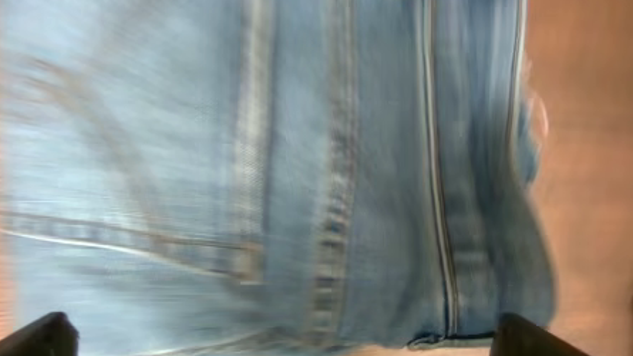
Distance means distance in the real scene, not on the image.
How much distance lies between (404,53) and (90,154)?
184 mm

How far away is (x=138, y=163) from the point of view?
226mm

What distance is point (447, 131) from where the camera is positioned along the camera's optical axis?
0.297 meters

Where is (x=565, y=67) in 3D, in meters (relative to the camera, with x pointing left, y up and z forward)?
(-0.171, 0.076, 0.327)

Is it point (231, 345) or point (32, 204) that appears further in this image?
point (231, 345)

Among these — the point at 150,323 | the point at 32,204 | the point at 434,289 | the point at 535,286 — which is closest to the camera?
the point at 32,204

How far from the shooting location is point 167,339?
0.798ft

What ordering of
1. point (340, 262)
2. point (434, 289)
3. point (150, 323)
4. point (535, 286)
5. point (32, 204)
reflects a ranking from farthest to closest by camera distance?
1. point (535, 286)
2. point (434, 289)
3. point (340, 262)
4. point (150, 323)
5. point (32, 204)

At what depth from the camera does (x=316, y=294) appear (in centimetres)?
27.4

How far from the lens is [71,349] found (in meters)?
0.092

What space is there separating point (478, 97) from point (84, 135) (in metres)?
0.234

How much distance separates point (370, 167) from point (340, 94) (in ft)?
0.154

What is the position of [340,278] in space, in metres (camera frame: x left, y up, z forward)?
(-0.014, -0.060, 0.279)

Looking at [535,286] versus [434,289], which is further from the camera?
[535,286]

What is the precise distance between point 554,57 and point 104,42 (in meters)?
0.284

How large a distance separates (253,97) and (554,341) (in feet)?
0.634

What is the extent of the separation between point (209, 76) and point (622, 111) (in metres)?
0.305

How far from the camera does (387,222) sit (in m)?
0.287

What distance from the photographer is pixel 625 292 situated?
381 millimetres

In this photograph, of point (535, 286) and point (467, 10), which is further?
point (535, 286)

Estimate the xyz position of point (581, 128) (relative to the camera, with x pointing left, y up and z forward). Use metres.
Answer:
(-0.188, 0.035, 0.339)

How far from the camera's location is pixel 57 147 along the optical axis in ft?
0.693

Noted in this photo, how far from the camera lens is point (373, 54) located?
0.886 ft
